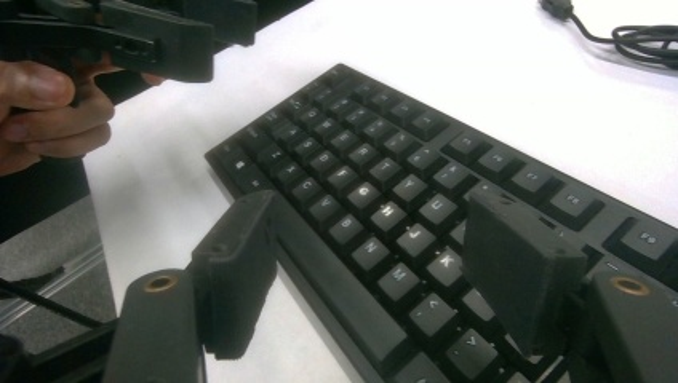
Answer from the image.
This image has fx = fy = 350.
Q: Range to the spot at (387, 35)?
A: Roughly 0.313 m from the viewpoint.
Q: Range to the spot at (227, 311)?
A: Roughly 0.067 m from the viewpoint.
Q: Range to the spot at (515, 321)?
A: Roughly 0.075 m from the viewpoint.
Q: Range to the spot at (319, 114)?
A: Roughly 0.229 m from the viewpoint.
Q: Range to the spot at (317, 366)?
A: Roughly 0.154 m from the viewpoint.
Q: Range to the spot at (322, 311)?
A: Roughly 0.152 m from the viewpoint.
